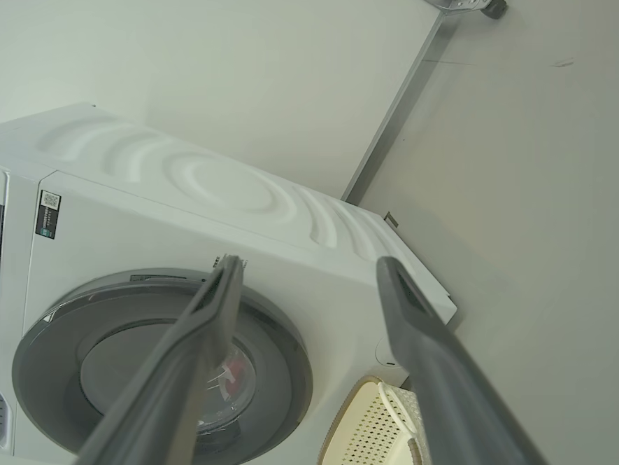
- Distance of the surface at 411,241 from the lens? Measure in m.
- Depth: 0.858 metres.
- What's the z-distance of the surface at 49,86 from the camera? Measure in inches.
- I'd say 32.8 inches.
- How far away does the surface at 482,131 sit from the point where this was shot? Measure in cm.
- The camera is 76.8 centimetres from the surface at 482,131.
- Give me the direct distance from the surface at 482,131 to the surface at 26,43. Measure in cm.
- Roughly 106.1 centimetres in a straight line.
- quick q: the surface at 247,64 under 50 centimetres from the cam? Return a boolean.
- False
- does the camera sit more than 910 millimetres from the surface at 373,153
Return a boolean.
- True
